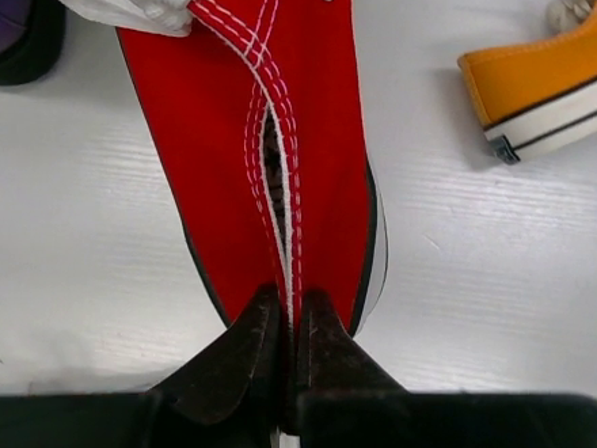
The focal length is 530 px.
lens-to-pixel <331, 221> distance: 5.7 inches
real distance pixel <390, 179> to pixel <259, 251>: 8.5 inches
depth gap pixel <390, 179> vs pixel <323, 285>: 8.2 inches
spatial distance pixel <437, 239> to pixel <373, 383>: 10.9 inches
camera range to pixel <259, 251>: 5.8 inches
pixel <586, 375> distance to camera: 13.5 inches
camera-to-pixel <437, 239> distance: 13.6 inches
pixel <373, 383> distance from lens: 3.2 inches
